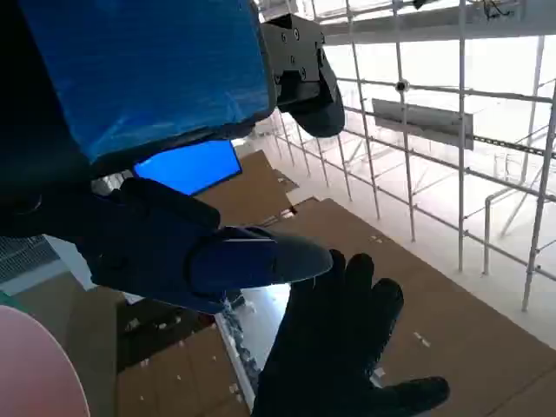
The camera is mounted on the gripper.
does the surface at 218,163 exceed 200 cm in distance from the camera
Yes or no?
No
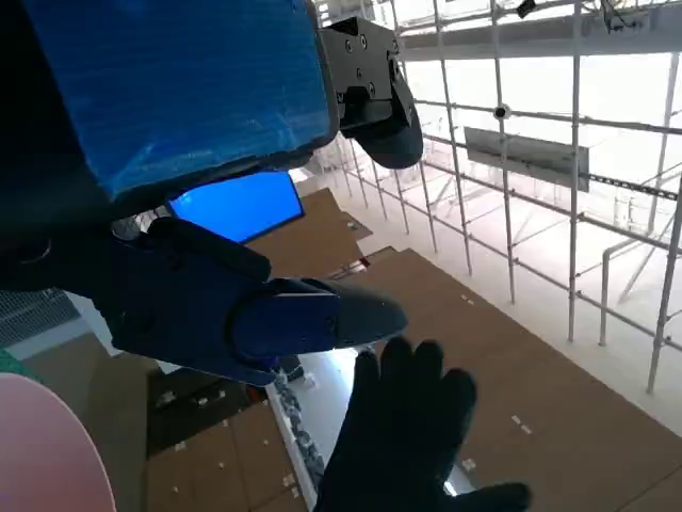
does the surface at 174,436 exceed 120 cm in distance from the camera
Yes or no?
Yes
